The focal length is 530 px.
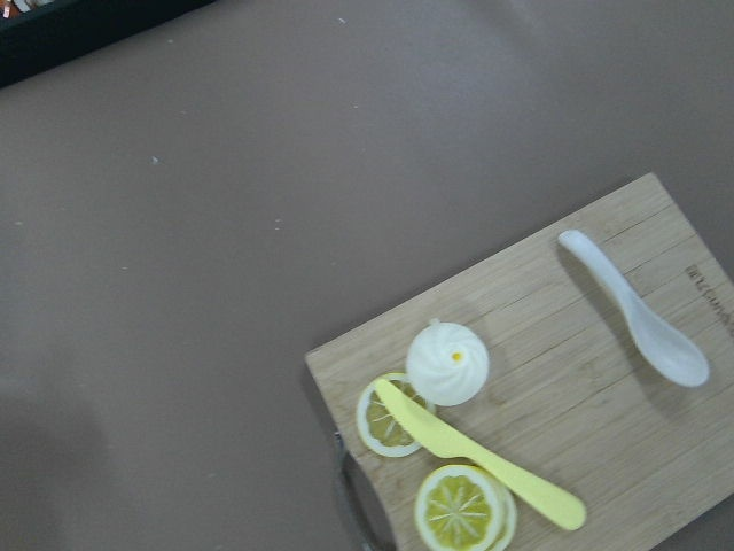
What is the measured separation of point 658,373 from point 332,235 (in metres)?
0.264

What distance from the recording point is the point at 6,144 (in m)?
0.418

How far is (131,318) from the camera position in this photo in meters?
0.393

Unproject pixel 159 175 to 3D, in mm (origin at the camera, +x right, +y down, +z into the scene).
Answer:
(-165, -82, 425)

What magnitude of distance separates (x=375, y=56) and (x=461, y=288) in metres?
0.228

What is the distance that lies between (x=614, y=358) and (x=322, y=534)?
240 mm

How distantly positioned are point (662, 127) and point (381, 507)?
41.3cm

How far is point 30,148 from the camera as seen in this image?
419 millimetres

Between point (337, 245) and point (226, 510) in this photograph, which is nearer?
point (226, 510)

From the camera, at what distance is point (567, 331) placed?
1.279ft

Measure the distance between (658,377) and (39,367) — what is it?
443 mm

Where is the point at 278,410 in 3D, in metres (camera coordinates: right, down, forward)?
(-0.064, 0.095, 0.383)

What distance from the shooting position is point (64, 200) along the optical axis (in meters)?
0.411

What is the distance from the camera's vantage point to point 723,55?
1.701ft

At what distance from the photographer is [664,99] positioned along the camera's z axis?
0.497 m

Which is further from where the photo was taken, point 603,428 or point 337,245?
point 337,245

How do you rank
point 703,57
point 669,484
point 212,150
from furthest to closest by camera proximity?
point 703,57 → point 212,150 → point 669,484

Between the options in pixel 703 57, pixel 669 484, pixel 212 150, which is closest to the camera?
pixel 669 484

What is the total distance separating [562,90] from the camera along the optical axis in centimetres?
48.8

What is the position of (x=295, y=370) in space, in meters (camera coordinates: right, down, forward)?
(-0.053, 0.067, 0.393)

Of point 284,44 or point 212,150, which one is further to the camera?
point 284,44

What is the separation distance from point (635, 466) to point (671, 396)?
0.187 ft

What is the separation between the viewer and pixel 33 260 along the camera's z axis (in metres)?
0.397
